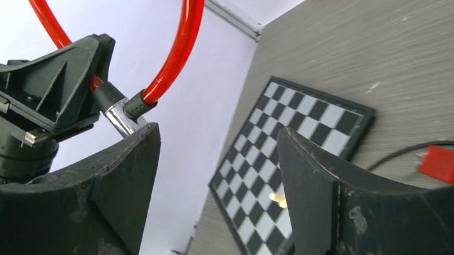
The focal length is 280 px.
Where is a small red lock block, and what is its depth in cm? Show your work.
Location: (444, 162)
Endpoints: (438, 179), (448, 150)
Size in pixels = sqrt((448 - 438)^2 + (179 - 150)^2) = 31 px
Actual size: about 3.2 cm
Depth = focal length * actual size / size in pixels = 280 * 3.2 / 31 = 28.9 cm
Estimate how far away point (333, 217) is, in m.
0.076
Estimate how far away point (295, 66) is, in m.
0.640
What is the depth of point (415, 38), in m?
0.405
